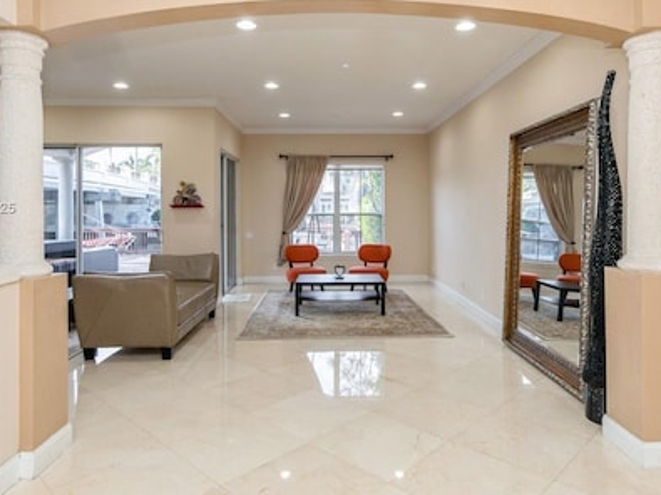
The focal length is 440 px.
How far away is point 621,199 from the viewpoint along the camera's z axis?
8.83 ft

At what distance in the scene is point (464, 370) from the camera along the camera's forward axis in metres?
3.80

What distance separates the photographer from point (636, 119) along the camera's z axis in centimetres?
234

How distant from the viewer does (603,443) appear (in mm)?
2632

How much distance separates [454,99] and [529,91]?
1.89 meters

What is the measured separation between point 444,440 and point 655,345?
4.10 feet

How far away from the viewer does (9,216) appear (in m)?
2.32

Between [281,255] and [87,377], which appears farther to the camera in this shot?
[281,255]

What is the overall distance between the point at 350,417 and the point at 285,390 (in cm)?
65

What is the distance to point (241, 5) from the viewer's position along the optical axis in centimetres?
235

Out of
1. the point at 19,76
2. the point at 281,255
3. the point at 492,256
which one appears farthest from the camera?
the point at 281,255

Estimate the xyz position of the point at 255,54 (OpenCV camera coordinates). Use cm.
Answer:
(-71, -184, 405)

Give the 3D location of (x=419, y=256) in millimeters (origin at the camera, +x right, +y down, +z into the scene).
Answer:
(1629, 138, 8125)

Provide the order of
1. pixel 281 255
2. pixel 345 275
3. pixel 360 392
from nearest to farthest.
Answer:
pixel 360 392 → pixel 345 275 → pixel 281 255

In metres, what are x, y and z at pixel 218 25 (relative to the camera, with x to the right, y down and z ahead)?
(-0.90, -1.79, 3.43)

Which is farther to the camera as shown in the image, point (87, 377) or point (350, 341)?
point (350, 341)

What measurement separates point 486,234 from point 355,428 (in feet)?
10.4

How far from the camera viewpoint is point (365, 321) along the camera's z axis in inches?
212

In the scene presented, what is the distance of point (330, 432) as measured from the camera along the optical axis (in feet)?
9.18

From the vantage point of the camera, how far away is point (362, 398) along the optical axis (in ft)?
10.7

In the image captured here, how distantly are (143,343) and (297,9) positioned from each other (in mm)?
3134

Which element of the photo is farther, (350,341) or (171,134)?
(171,134)

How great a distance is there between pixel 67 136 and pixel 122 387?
3.84 m
